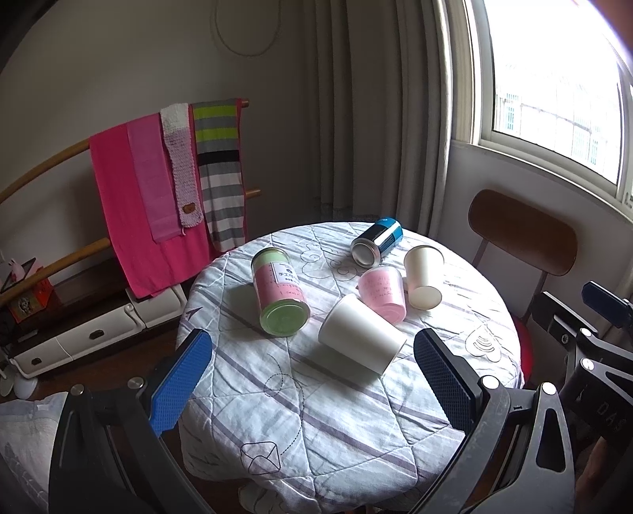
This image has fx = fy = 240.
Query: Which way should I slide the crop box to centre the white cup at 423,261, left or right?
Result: right
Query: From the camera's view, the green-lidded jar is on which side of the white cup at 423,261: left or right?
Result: left
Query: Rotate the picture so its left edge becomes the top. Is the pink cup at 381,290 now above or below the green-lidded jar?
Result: below
